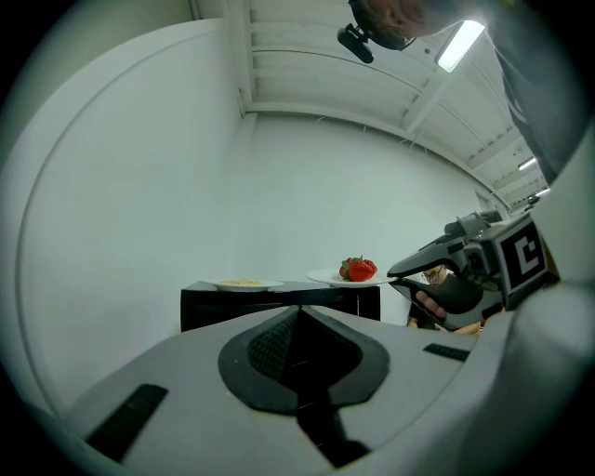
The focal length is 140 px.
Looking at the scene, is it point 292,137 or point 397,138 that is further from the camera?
point 397,138

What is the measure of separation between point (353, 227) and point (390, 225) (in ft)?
1.289

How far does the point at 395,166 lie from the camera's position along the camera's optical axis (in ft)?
4.322

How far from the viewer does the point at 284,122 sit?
1.233 m

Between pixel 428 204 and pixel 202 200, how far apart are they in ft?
7.144

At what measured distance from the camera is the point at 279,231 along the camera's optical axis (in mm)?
1015

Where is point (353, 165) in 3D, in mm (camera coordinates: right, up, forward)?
(523, 688, 1226)

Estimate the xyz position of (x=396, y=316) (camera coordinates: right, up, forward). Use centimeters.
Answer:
(83.6, -68.3, 98.2)

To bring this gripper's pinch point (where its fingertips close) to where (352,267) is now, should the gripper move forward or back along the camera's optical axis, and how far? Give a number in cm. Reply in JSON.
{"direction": "forward", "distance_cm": 9.9}

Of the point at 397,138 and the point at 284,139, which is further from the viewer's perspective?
the point at 397,138

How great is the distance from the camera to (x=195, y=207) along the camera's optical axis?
686 mm

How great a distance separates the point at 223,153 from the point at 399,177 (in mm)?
1727

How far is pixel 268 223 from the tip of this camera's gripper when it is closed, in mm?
946

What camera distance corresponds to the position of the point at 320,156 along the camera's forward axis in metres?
1.194

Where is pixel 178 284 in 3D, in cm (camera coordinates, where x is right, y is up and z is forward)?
(-58.7, -23.3, 54.8)

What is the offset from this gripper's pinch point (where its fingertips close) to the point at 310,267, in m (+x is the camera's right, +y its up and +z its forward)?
(0.069, -0.163, 0.891)

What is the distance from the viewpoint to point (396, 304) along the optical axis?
100.0 cm

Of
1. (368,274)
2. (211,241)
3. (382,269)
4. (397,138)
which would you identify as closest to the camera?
(368,274)

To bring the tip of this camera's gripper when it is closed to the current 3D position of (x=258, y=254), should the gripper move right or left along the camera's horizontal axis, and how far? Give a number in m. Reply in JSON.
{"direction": "left", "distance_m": 0.291}

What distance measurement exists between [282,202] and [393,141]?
5.541 feet

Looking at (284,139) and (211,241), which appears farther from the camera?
(284,139)

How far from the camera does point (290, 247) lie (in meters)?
1.006

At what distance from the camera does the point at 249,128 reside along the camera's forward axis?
112.1cm

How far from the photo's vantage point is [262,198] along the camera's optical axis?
3.419 ft

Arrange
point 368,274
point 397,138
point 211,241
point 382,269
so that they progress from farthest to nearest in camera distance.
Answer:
point 397,138 > point 382,269 > point 211,241 > point 368,274

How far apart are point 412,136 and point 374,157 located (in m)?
0.778

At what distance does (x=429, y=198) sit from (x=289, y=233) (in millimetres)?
1725
